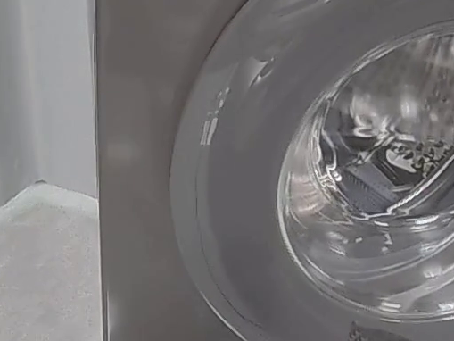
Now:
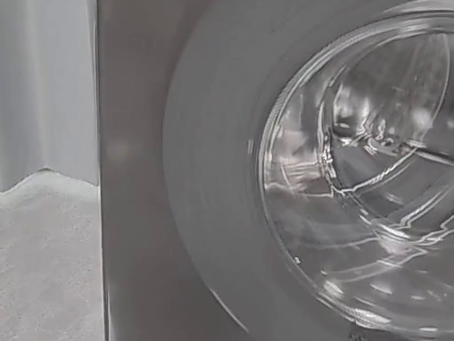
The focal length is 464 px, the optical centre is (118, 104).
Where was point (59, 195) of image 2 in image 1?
[55, 210]
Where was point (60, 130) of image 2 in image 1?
[56, 142]
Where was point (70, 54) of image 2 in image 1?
[67, 63]
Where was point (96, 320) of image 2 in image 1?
out of view
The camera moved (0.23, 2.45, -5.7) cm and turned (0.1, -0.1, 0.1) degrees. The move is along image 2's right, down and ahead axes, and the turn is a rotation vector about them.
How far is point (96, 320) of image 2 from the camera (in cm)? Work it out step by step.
In image 1: out of view, so can't triangulate
Depth by eye ≈ 77.0 cm
